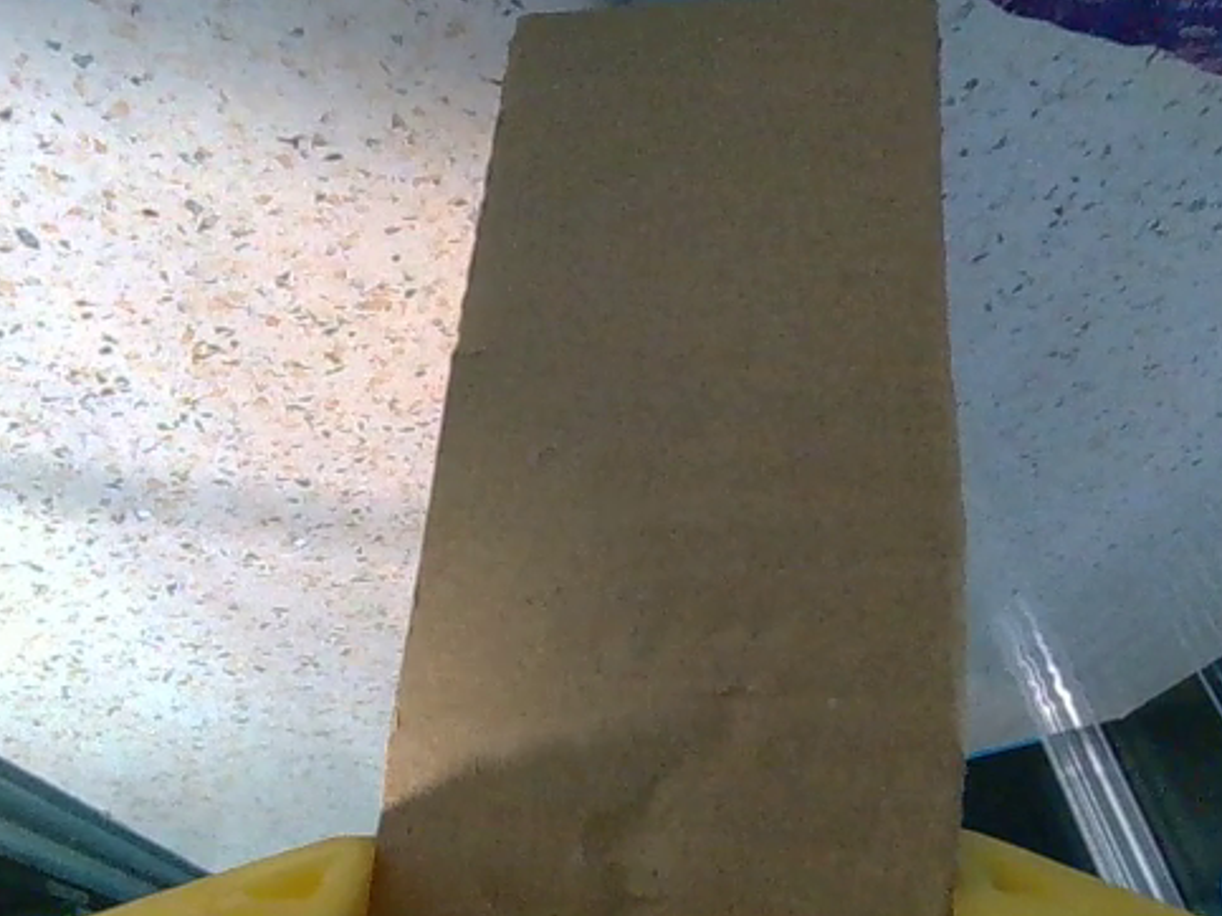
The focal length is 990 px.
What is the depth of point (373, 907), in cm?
8.1
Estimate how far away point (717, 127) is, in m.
0.103
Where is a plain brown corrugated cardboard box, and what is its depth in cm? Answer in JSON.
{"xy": [664, 884], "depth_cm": 7.7}
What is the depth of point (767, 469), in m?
0.088
